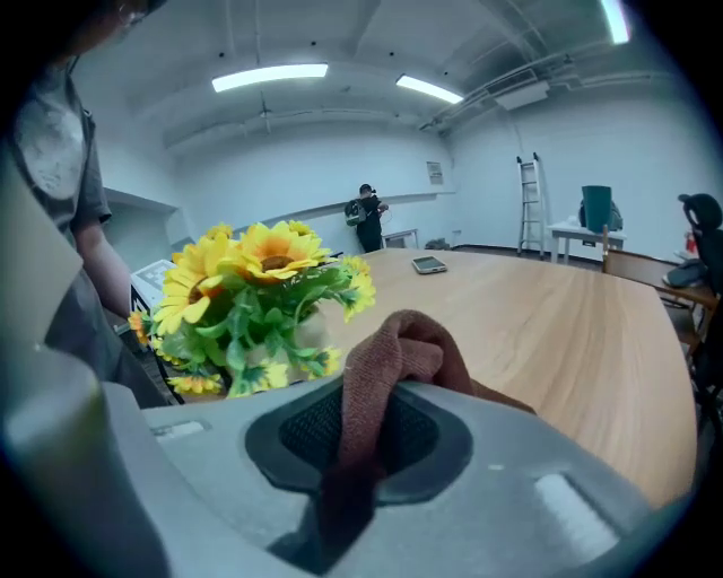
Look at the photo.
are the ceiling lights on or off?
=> they're on
What's the z-distance of the person near 367,220 from the camera? A rough figure will do.
=> Its depth is about 2.7 meters.
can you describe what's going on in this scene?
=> it's a fisheye view of a room with pale walls, looking over a gripper holding a brownish cloth near a big wooden table. there's a bunch of artificial-looking sunflowers on the left next to someone standing close by, and a phone-like device lies on the table. further back, another person in dark clothes stands near the wall, with a ladder and a small white table off to the right.
Could you check which is nearer to the camera, the spot at 399,193 or the spot at 341,146?
=> The spot at 341,146 is closest.
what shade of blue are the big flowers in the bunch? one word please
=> yellow
